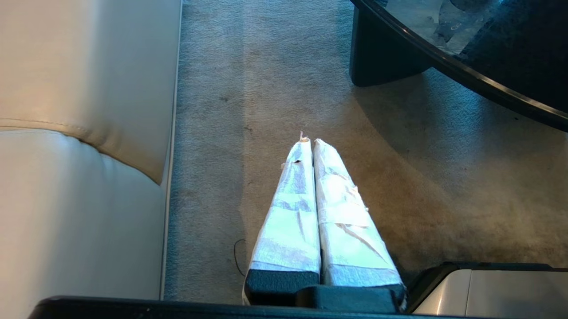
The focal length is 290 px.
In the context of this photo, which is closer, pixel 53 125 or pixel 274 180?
pixel 53 125

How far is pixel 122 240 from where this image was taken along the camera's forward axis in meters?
0.37

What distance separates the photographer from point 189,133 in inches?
29.34

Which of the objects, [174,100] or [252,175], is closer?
[174,100]

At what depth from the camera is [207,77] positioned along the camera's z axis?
79.8cm

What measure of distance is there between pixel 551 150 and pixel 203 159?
2.864 ft

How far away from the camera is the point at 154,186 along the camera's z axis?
0.48 meters

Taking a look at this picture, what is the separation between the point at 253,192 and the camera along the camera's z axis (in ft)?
2.27

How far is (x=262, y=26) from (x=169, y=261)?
0.69 m

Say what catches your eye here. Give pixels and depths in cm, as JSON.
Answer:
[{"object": "carpet", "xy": [275, 79], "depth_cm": 79.0}, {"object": "sofa", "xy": [66, 132], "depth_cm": 30.4}]

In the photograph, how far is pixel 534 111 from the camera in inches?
10.54

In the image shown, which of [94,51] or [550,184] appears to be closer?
[94,51]

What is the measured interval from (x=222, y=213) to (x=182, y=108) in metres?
0.31

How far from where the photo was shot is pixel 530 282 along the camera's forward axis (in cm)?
38.2

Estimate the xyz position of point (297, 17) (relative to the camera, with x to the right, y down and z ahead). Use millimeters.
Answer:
(41, -442, 858)

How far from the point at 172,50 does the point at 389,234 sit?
1.987ft

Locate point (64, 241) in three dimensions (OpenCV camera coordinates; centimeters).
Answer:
(-21.0, 7.4, 27.3)

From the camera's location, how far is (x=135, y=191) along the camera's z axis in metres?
0.41
